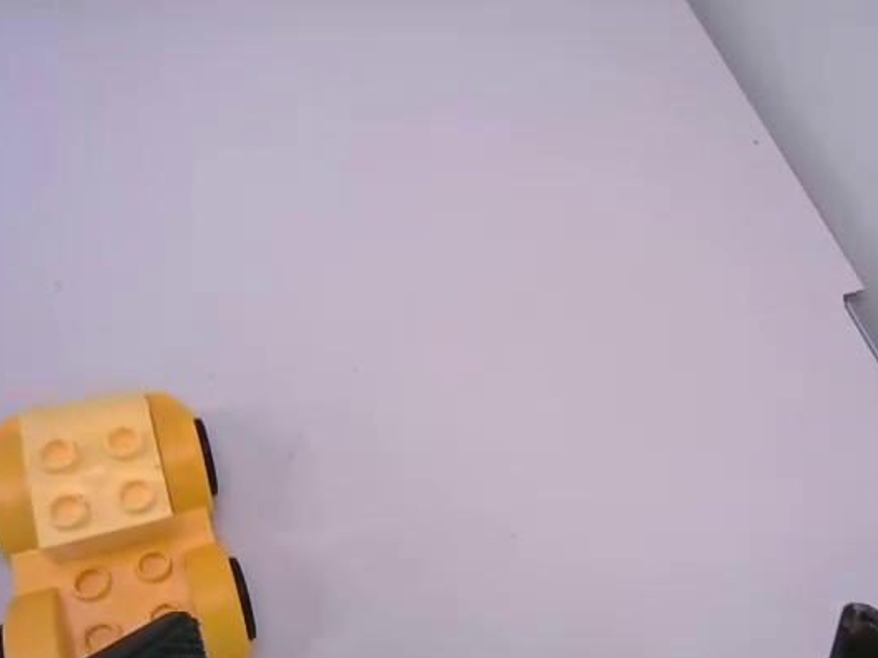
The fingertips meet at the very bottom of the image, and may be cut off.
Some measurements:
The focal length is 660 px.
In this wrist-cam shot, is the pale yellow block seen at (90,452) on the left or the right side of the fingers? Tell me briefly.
Going by the photo, left.
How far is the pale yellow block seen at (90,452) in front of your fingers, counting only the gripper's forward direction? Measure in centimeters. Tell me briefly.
Something like 8.5 cm.
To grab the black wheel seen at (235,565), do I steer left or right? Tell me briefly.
Left, I think.
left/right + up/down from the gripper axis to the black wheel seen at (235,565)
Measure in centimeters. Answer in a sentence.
Go 8.7 cm left and 5.9 cm down.
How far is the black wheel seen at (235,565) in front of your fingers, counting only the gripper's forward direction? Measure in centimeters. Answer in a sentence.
That'd be 8.9 cm.
